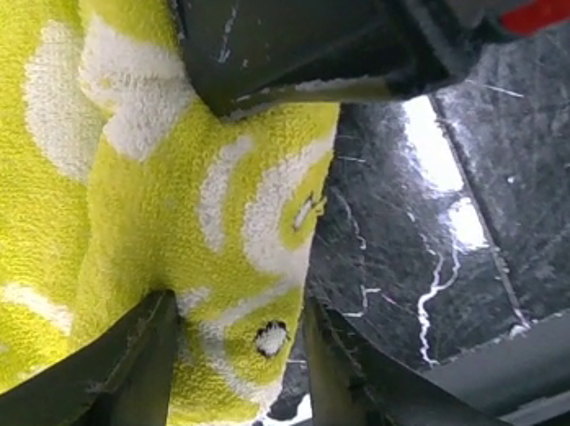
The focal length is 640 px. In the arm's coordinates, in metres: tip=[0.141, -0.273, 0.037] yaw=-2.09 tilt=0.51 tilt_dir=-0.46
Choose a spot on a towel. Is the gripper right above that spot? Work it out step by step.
Towel: pixel (44, 178)
Going straight down, the gripper lands at: (237, 316)
Gap right in the image ≈ -0.046 m
Gap up in the image ≈ 0.029 m
Image right, in the arm's axes = (cos(yaw), sin(yaw)) = (cos(-2.09), sin(-2.09)) = (-0.496, -0.868)
Image up, in the arm's axes = (-sin(yaw), cos(yaw)) = (0.868, -0.496)
Move = gap right × image right + gap up × image up = -0.046 × (-0.496, -0.868) + 0.029 × (0.868, -0.496) = (0.048, 0.026) m
New position = tip + move = (0.141, -0.273) + (0.048, 0.026) = (0.189, -0.247) m
Distance to move = √(0.048² + 0.026²) = 0.055 m
Lined up (within 0.02 m)? 0.055 ≥ 0.02, so no
